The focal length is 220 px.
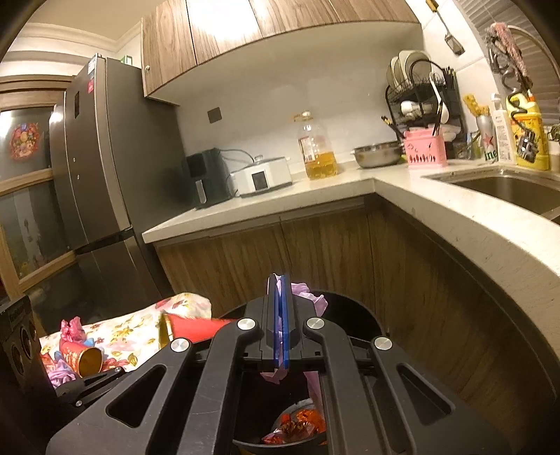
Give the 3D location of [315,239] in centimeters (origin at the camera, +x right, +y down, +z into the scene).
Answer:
(13.0, 3.9, 76.0)

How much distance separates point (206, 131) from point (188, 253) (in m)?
0.84

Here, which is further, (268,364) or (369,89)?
(369,89)

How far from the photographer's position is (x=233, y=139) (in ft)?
4.09

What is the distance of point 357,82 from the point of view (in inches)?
39.93

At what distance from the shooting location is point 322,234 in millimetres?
750

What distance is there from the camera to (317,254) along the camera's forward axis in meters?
0.78

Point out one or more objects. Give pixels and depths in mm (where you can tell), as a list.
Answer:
- sink (507,185)
- desk (455,209): 202 mm
- floral cloth (133,332): 402 mm
- small red cup (82,354)
- fridge (104,168): 682 mm

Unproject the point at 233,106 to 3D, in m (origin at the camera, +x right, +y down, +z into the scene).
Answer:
(-0.289, -0.769, 1.189)

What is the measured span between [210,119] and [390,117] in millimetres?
1126

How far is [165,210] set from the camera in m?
1.06

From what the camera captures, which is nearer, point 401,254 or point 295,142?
point 401,254

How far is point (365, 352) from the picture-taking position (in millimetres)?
70

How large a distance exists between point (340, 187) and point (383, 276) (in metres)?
0.37

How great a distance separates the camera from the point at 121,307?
919 millimetres

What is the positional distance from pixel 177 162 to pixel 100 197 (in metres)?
0.60

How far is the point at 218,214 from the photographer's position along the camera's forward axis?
778 millimetres

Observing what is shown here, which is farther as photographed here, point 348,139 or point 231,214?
point 348,139
